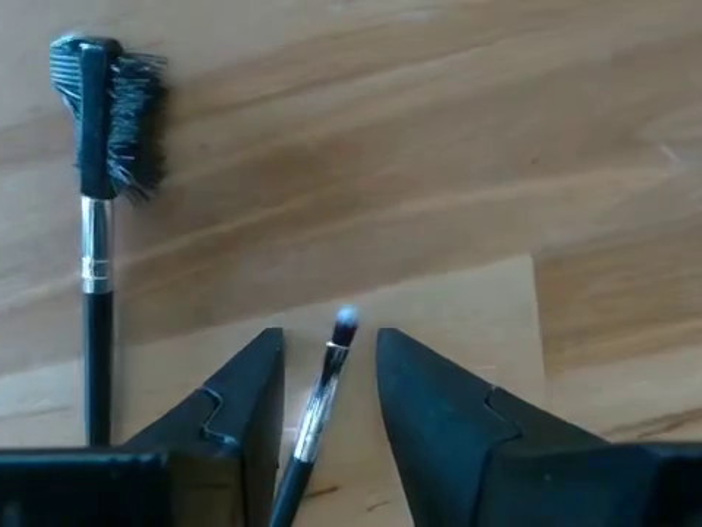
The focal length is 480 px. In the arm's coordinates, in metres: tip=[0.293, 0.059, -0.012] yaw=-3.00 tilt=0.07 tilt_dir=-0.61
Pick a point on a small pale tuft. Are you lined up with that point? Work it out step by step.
Small pale tuft: at (347, 315)
Spot straight below the gripper: (338, 346)
Offset right in the picture ≈ 0.002 m
Offset up in the picture ≈ 0.009 m
Picture right, in the arm's axes = (cos(yaw), sin(yaw)) = (cos(-3.00), sin(-3.00)) = (-0.990, -0.141)
Picture up, in the arm's axes = (-sin(yaw), cos(yaw)) = (0.141, -0.990)
Move = offset right × picture right + offset up × picture up = 0.002 × (-0.990, -0.141) + 0.009 × (0.141, -0.990) = (-0.001, -0.009) m
New position = tip + move = (0.293, 0.059) + (-0.001, -0.009) = (0.292, 0.050) m
Distance to move = √((-0.001)² + (-0.009)²) = 0.009 m
Lined up (within 0.02 m)? 0.009 < 0.02, so yes
